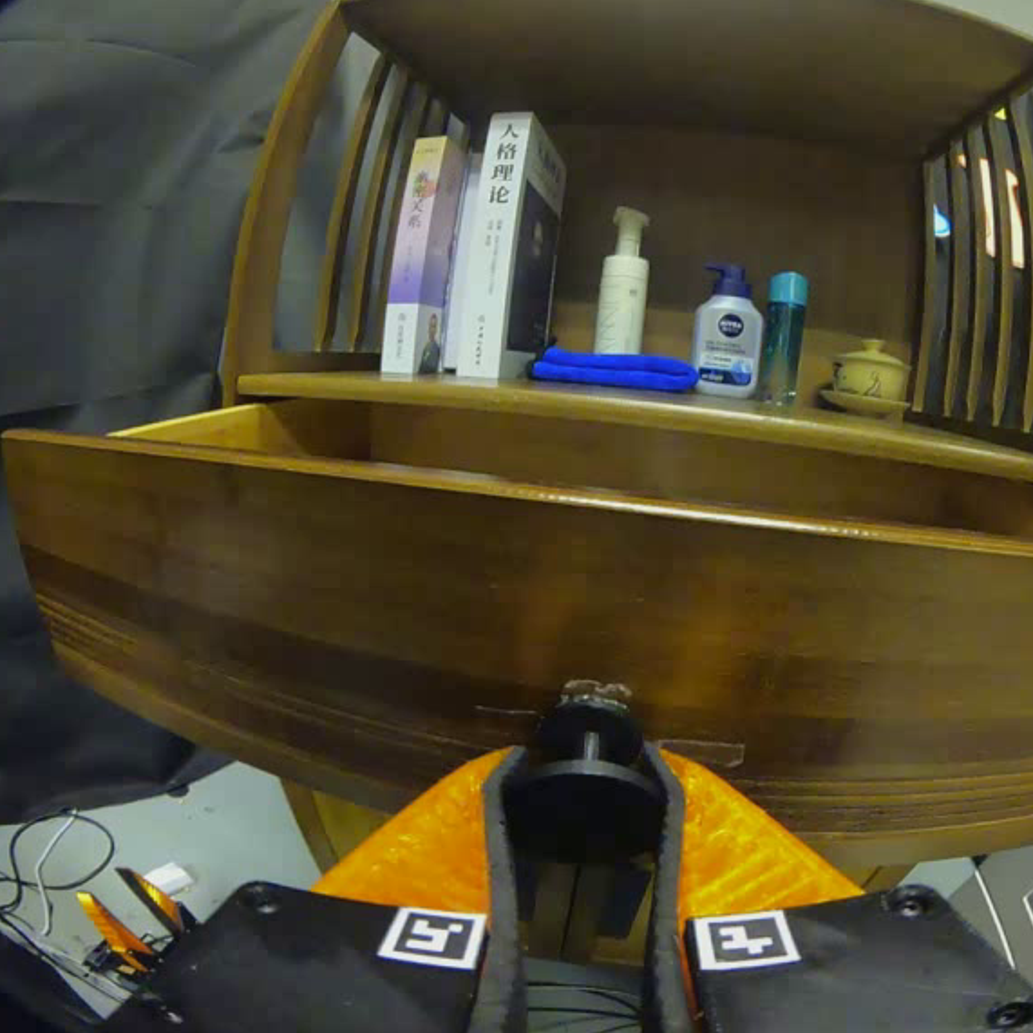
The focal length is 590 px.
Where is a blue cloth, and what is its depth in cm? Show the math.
Location: (565, 368)
Edges: (536, 362), (695, 376)
Size in the image = sqrt((695 - 536)^2 + (376 - 362)^2) = 160 px
Real size: about 13.1 cm
Distance from the camera = focal length * real size / size in the image = 590 * 13.1 / 160 = 48.3 cm
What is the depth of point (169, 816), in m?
0.728
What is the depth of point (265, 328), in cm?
33.4
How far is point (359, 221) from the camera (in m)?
0.428
